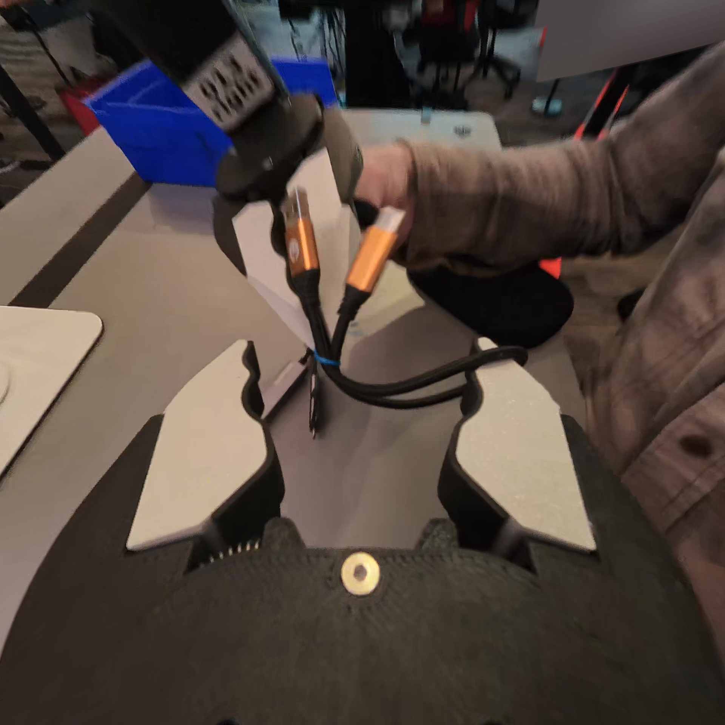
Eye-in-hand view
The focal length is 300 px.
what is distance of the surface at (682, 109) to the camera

approximately 23.4 cm

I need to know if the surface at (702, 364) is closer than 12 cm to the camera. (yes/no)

no

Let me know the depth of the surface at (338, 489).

approximately 24.4 cm

